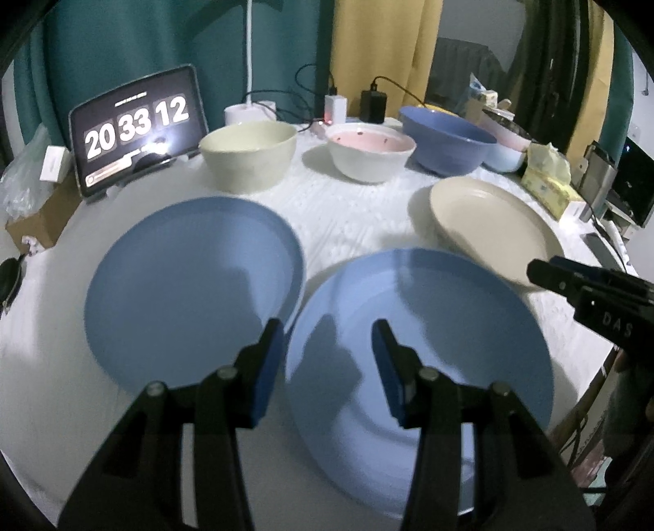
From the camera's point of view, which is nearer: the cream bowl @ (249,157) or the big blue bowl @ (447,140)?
The cream bowl.

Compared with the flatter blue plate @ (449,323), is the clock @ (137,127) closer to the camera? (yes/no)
No.

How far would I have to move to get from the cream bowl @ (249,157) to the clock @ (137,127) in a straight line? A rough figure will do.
Roughly 26 cm.

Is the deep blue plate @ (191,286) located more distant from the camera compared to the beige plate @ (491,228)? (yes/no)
No.

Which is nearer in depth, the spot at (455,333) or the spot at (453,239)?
The spot at (455,333).

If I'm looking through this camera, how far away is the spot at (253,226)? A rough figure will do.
Roughly 22 cm.

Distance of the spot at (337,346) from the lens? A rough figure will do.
Roughly 16 cm.

